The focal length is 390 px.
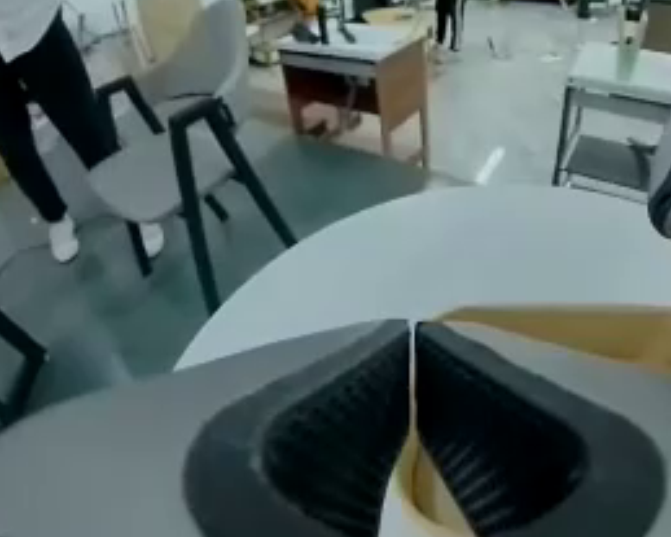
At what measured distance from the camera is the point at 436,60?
3.009 m

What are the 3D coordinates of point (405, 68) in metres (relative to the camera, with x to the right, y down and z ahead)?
(0.278, -0.818, 1.454)

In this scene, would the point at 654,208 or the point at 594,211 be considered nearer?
the point at 654,208

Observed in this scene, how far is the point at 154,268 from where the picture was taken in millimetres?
1435

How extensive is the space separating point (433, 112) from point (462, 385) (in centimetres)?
256.9

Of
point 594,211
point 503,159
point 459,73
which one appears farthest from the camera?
point 459,73

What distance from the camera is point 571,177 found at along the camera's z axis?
4.483 feet

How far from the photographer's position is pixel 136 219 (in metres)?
0.858

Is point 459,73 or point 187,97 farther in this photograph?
point 459,73

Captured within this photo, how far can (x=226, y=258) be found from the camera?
143.0 cm

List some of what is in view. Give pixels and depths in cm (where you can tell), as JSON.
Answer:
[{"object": "grey chair", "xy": [185, 146], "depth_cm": 78.5}, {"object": "container", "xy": [612, 341]}]

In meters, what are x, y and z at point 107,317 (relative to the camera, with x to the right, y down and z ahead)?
(-0.748, 0.195, 1.301)

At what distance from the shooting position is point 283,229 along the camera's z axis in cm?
114.0

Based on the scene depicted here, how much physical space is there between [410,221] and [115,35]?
119.19 inches

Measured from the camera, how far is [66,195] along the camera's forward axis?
1.860m

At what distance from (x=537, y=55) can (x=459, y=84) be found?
103.6 centimetres

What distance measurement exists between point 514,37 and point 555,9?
5.673 ft

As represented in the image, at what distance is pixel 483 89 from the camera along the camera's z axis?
253.3 cm
